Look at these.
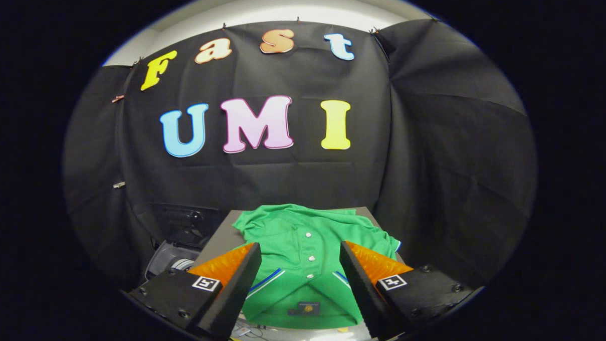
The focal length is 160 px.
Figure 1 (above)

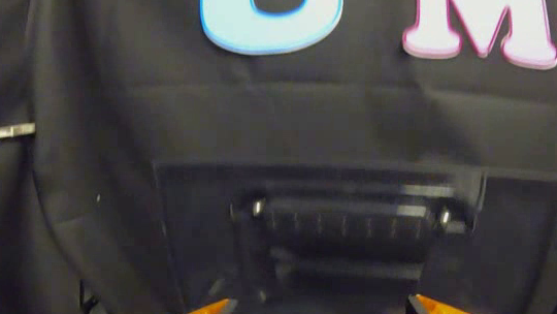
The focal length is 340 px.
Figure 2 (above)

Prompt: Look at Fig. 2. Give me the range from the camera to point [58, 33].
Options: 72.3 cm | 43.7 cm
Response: 72.3 cm

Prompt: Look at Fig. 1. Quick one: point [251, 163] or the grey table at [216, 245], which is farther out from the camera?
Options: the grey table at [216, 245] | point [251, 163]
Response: point [251, 163]

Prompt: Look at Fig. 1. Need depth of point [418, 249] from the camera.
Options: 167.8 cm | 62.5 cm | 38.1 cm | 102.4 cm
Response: 62.5 cm

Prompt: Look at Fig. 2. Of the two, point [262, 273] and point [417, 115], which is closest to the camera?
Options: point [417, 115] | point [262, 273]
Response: point [262, 273]

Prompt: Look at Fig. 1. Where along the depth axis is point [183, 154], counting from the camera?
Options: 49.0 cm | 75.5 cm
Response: 75.5 cm

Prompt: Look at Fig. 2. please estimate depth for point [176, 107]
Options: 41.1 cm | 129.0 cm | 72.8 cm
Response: 72.8 cm

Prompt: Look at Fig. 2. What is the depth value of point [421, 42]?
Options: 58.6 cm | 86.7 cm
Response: 58.6 cm

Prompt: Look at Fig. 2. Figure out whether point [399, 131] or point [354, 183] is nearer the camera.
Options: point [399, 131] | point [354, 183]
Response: point [354, 183]

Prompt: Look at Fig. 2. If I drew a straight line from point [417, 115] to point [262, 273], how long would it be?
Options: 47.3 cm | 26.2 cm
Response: 47.3 cm

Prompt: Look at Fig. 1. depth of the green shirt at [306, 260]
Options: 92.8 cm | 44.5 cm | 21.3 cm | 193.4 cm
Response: 21.3 cm

